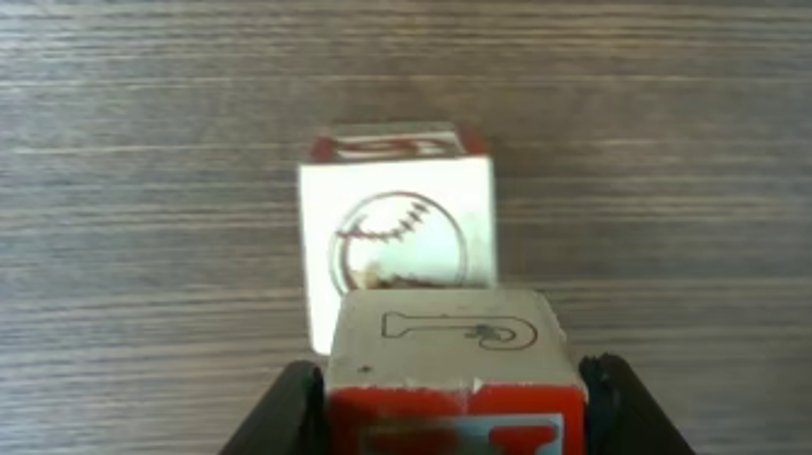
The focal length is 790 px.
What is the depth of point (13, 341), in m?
0.18
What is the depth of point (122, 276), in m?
0.18
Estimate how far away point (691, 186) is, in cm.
18.5
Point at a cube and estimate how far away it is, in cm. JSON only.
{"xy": [392, 176], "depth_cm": 11.7}
